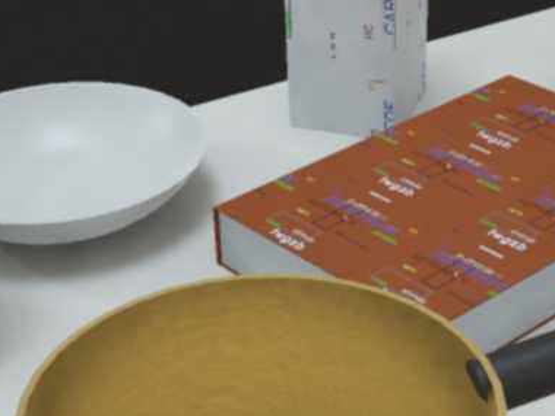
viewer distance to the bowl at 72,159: 852 mm
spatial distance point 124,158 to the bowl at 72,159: 33 mm
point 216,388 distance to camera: 583 mm
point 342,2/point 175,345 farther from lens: point 342,2
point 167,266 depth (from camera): 751 mm
